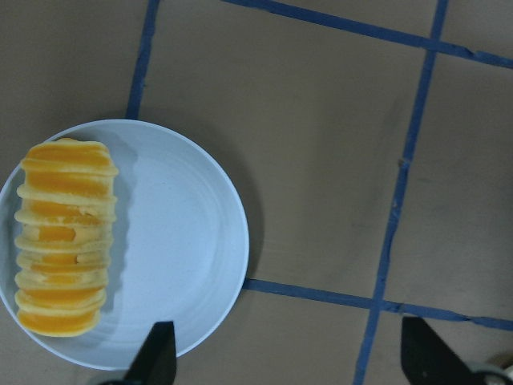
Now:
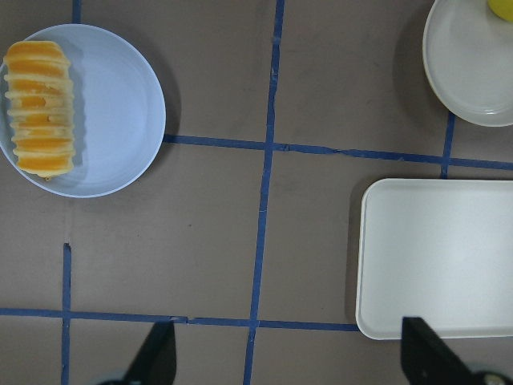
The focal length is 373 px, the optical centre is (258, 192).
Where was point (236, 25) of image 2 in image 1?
[354, 138]
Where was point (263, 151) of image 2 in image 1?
[367, 311]
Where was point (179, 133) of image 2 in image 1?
[256, 276]
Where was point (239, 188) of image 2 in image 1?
[328, 359]
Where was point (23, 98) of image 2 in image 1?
[43, 228]
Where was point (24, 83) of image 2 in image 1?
[48, 206]
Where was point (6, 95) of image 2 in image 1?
[17, 216]
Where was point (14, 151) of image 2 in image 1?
[17, 298]
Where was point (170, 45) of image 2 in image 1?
[259, 155]
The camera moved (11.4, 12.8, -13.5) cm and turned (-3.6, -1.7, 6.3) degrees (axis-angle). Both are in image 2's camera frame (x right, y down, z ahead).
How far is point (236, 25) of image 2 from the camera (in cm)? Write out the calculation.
In image 1: (354, 138)
Lens distortion: small
With the camera's turn undone = (354, 138) rotated by (3.6, 1.7, -6.3) degrees = (359, 102)
Disparity in x = 359 - 236 = 123 px
Pixels from centre = 359 - 258 = 101 px
Depth = (focal length * move right - pixels from centre * move ahead) / disparity = (373 * 11.4 - 101 * (-13.5)) / 123 = (4252.2 - (-1363.5)) / 123 = 5615.7 / 123 = 45.7 cm
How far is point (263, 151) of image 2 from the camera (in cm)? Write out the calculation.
In image 1: (367, 311)
Lens distortion: small
With the camera's turn undone = (367, 311) rotated by (3.6, 1.7, -6.3) degrees = (388, 274)
Disparity in x = 388 - 263 = 125 px
Pixels from centre = 388 - 258 = 130 px
Depth = (focal length * move right - pixels from centre * move ahead) / disparity = (373 * 11.4 - 130 * (-13.5)) / 125 = (4252.2 - (-1755)) / 125 = 6007.2 / 125 = 48.1 cm
